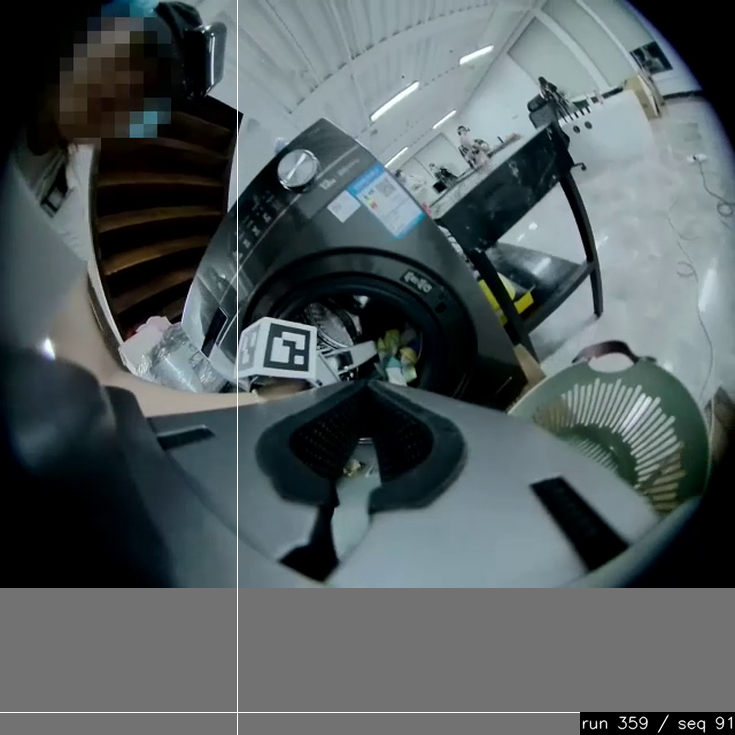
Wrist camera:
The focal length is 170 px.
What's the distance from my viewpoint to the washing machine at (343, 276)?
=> around 0.278 m
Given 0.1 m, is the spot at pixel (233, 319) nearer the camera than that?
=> no
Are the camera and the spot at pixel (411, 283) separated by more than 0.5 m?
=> no
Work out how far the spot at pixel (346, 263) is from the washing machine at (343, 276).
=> around 0.022 m
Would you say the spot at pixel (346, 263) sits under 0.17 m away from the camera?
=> no
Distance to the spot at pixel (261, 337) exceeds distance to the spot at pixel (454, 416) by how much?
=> around 0.106 m
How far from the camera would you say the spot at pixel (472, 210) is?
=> around 0.366 m
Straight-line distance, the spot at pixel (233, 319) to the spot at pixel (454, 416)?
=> around 0.374 m
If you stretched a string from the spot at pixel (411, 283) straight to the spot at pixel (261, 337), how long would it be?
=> around 0.228 m
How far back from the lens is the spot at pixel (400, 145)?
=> around 3.949 m
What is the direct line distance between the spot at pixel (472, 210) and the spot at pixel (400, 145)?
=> around 5.417 m
